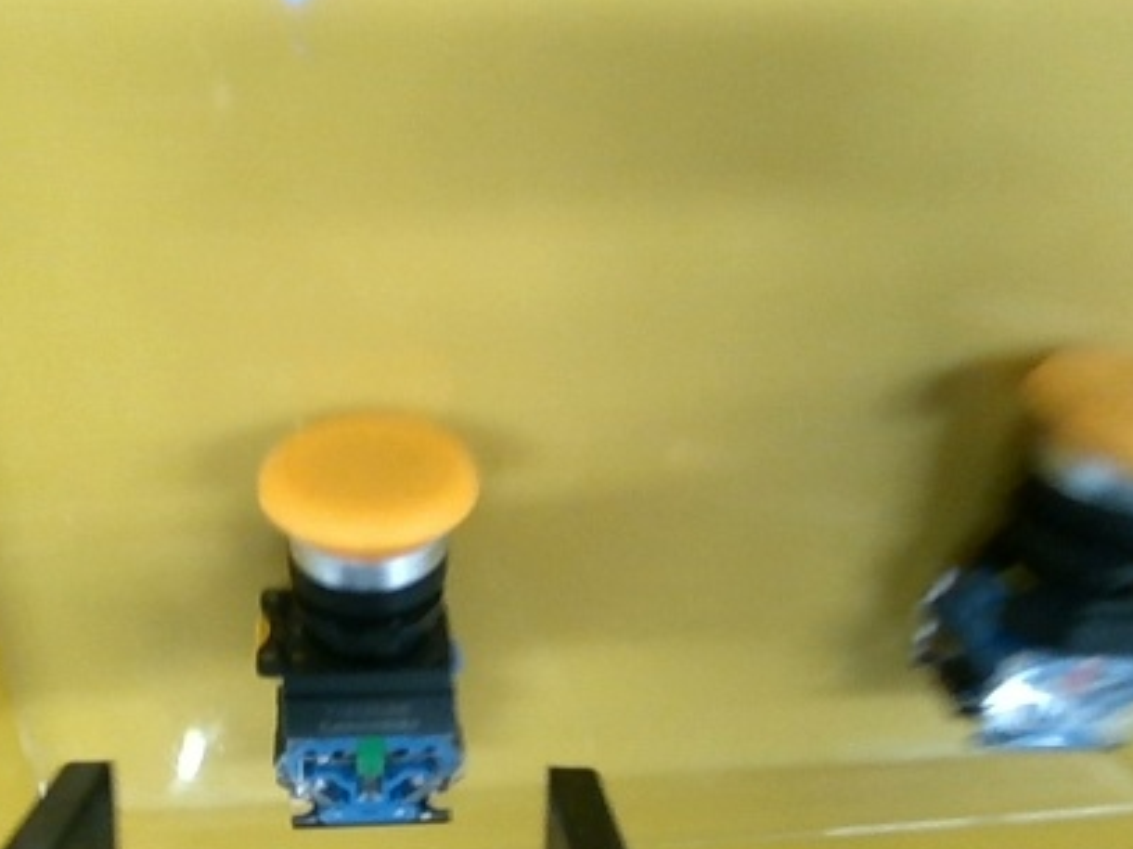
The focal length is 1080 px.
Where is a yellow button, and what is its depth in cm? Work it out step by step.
Location: (363, 485)
Opposite edges: (260, 485), (477, 485)
Span in pixels = 477 - 260 = 217 px
Actual span ≈ 3.7 cm
Depth = focal length * actual span / span in pixels = 1080 * 3.7 / 217 = 18.4 cm
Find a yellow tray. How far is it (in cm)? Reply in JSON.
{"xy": [647, 118], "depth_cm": 18.6}
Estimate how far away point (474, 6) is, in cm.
17.6
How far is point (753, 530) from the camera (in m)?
0.223
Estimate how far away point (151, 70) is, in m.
0.177
